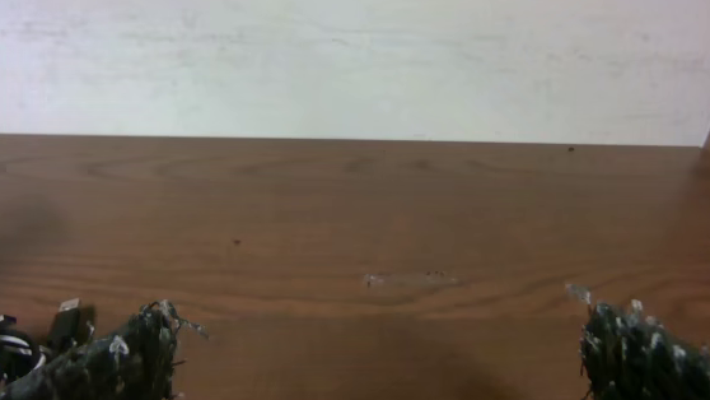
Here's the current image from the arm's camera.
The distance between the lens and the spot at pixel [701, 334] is 31.3 cm.
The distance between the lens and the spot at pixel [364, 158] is 56.6 cm.
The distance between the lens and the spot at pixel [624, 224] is 44.1 cm.
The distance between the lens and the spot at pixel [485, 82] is 57.6 cm.
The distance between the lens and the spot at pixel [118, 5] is 52.6 cm.
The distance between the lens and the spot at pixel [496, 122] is 60.6 cm.
